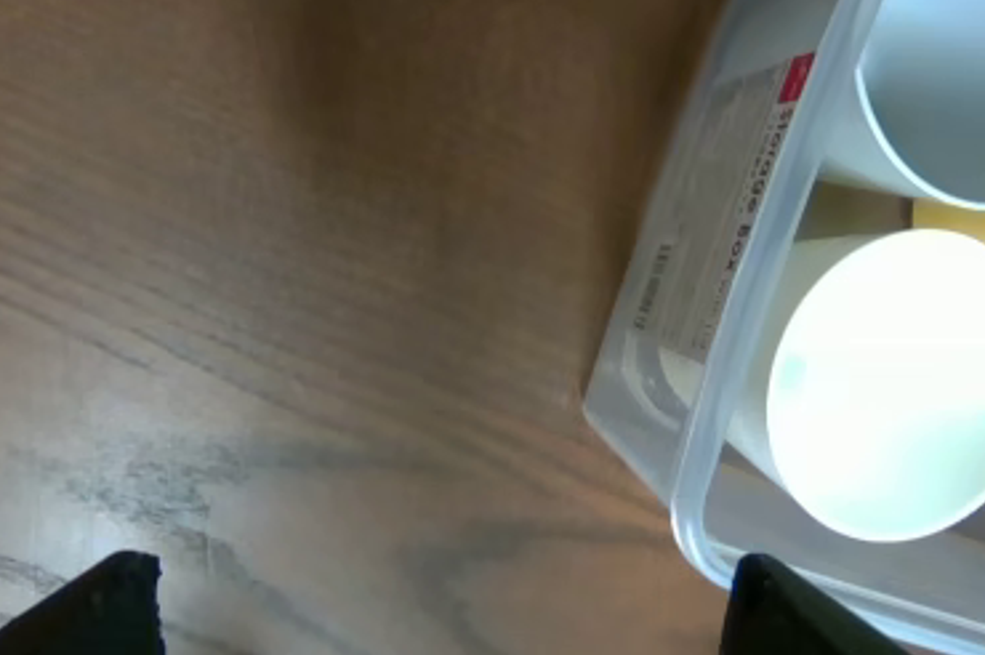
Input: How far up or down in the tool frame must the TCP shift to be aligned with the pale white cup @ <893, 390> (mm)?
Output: Down 42 millimetres.
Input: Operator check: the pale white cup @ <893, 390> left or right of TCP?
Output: Right.
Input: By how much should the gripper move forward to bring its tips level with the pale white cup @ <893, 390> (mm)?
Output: 111 millimetres.
